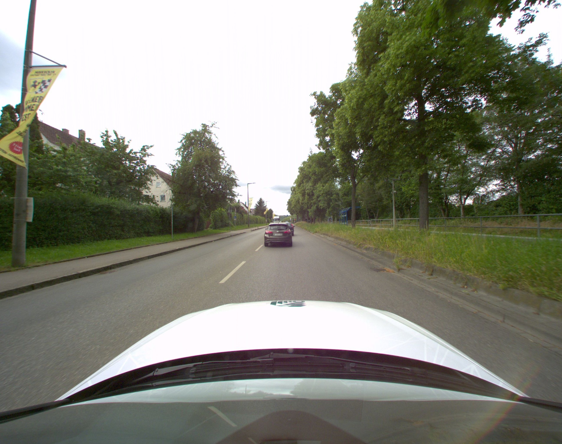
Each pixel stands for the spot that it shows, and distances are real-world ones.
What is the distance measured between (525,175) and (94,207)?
109ft

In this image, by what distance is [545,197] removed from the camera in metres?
17.2

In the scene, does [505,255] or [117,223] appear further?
[117,223]

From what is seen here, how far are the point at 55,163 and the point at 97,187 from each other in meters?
2.10

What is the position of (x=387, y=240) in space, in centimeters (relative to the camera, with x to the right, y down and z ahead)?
(389, 74, 800)

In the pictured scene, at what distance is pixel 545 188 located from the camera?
17283 millimetres

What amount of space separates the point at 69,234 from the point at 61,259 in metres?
5.19

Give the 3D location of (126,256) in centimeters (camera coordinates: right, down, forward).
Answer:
(-756, 166, 1001)

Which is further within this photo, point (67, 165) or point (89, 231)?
point (89, 231)

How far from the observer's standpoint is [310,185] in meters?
39.6

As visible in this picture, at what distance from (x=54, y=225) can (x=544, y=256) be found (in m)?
18.5

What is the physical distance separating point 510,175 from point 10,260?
33185mm

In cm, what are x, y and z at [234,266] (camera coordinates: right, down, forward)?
(-177, 159, 744)

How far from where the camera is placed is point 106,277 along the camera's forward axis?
659 centimetres

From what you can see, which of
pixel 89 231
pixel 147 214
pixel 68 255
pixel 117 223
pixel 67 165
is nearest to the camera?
pixel 68 255

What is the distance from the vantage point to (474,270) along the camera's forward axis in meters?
4.36

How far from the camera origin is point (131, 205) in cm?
1700

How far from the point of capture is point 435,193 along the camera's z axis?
88.6 ft

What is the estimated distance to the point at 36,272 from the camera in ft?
22.5

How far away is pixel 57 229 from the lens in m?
11.6

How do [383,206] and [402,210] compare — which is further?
[383,206]

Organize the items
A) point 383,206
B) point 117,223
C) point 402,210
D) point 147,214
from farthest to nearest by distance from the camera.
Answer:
point 383,206 > point 402,210 > point 147,214 > point 117,223

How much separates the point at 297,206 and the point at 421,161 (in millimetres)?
48524
